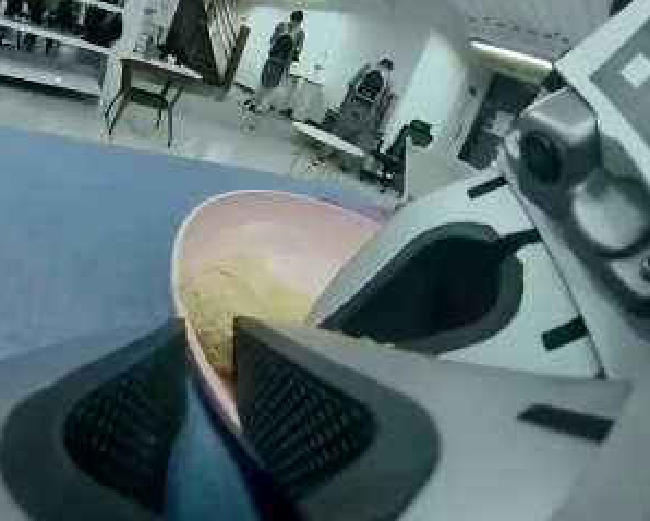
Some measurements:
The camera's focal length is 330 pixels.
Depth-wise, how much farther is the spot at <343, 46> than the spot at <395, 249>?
Around 410.0 cm, I think.
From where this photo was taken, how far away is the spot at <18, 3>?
I'd say 133.5 cm.
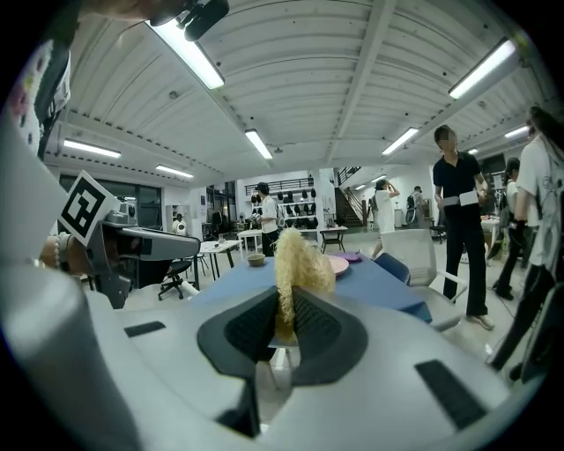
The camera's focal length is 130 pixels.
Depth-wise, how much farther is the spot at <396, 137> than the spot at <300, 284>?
Around 226.0 cm, I think.
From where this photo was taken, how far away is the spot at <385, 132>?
I'd say 229.5 cm.
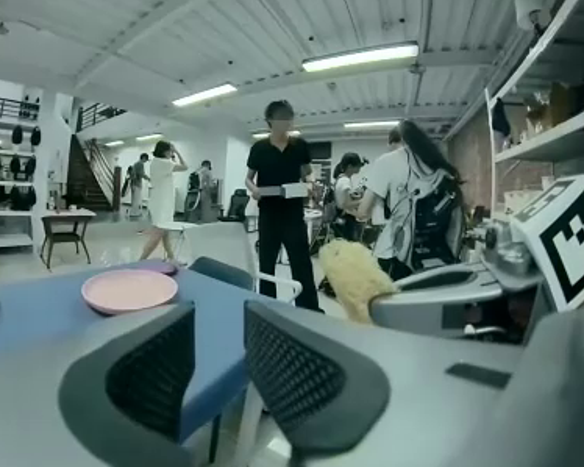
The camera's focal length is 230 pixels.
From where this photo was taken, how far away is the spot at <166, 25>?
I'd say 161.4 cm.
